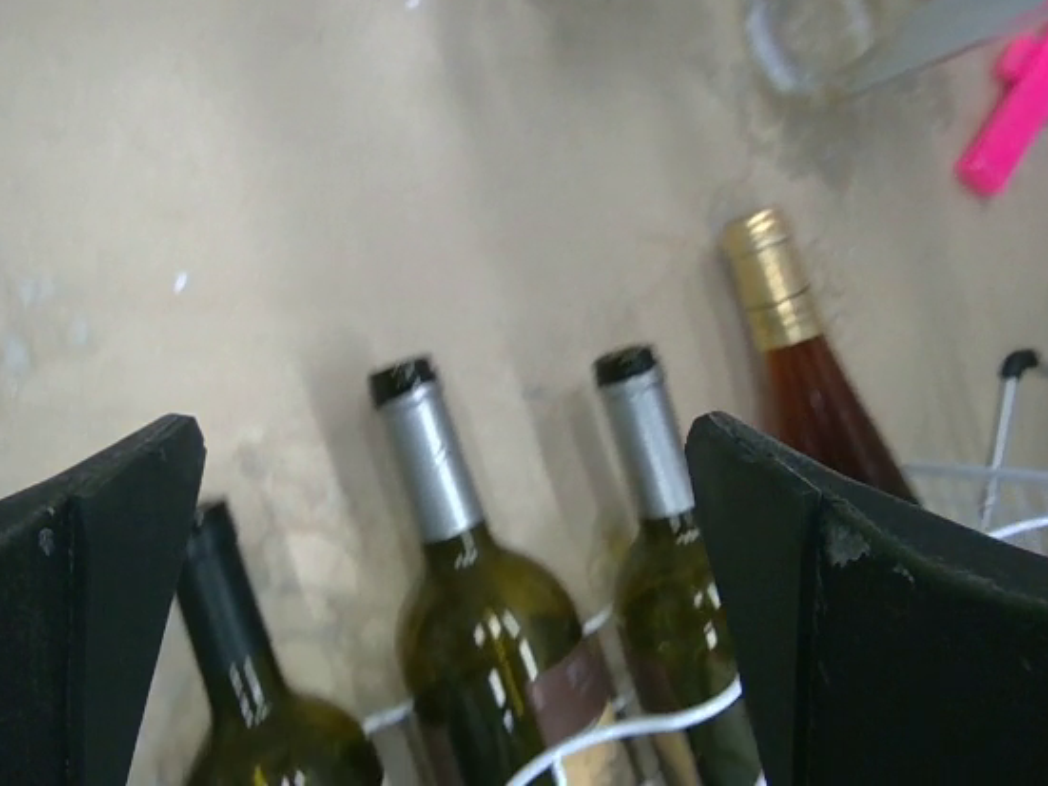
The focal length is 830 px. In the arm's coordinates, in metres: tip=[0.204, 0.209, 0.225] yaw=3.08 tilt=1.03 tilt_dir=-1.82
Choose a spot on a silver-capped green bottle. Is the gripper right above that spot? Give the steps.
Silver-capped green bottle: at (446, 501)
Spot straight below the gripper: (302, 429)
Offset right in the image ≈ 0.048 m
Offset up in the image ≈ -0.027 m
Image right, in the arm's axes = (cos(yaw), sin(yaw)) = (cos(3.08), sin(3.08)) = (-0.998, 0.062)
Image up, in the arm's axes = (-sin(yaw), cos(yaw)) = (-0.062, -0.998)
Move = offset right × image right + offset up × image up = 0.048 × (-0.998, 0.062) + (-0.027) × (-0.062, -0.998) = (-0.046, 0.030) m
New position = tip + move = (0.204, 0.209) + (-0.046, 0.030) = (0.158, 0.239) m
Length of the move = √((-0.046)² + 0.030²) = 0.055 m
Lined up (within 0.02 m)? 0.055 ≥ 0.02, so no
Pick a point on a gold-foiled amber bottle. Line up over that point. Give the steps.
Gold-foiled amber bottle: at (795, 341)
Spot straight below the gripper: (302, 429)
Offset right in the image ≈ 0.211 m
Offset up in the image ≈ 0.038 m
Image right, in the arm's axes = (cos(yaw), sin(yaw)) = (cos(3.08), sin(3.08)) = (-0.998, 0.062)
Image up, in the arm's axes = (-sin(yaw), cos(yaw)) = (-0.062, -0.998)
Move = offset right × image right + offset up × image up = 0.211 × (-0.998, 0.062) + 0.038 × (-0.062, -0.998) = (-0.213, -0.025) m
New position = tip + move = (0.204, 0.209) + (-0.213, -0.025) = (-0.009, 0.184) m
Length of the move = √((-0.213)² + (-0.025)²) = 0.214 m
Lined up before the move (within 0.02 m)? 0.214 ≥ 0.02, so no
